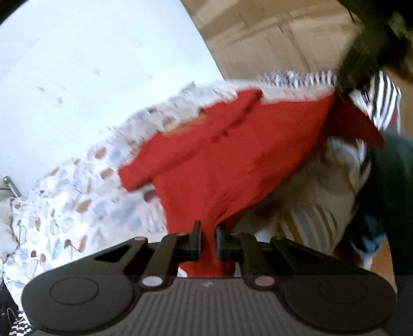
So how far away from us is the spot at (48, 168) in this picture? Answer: about 124.6 centimeters
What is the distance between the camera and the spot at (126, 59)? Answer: about 125.3 centimeters
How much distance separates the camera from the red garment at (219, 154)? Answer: about 34.6 centimeters
